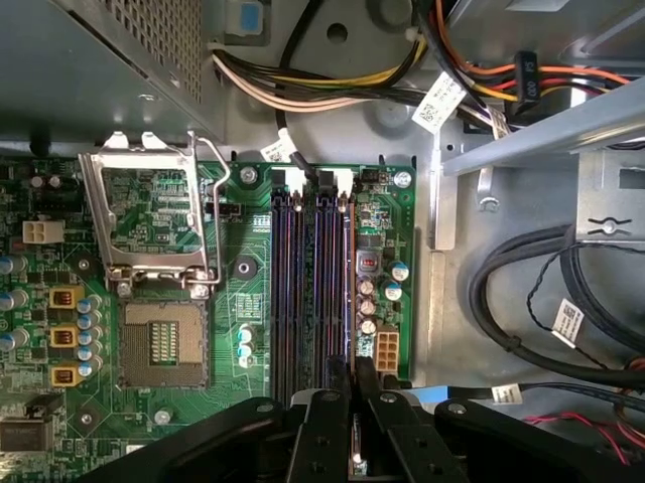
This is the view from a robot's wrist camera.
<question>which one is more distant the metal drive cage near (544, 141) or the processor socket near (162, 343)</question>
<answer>The processor socket</answer>
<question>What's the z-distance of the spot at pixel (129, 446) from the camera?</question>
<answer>About 19.3cm</answer>
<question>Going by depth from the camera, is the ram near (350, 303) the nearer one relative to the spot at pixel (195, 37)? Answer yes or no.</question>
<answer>No</answer>
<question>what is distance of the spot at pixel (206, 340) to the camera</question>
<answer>About 18.8cm</answer>
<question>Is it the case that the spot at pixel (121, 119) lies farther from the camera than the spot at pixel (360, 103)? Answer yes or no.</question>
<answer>No</answer>
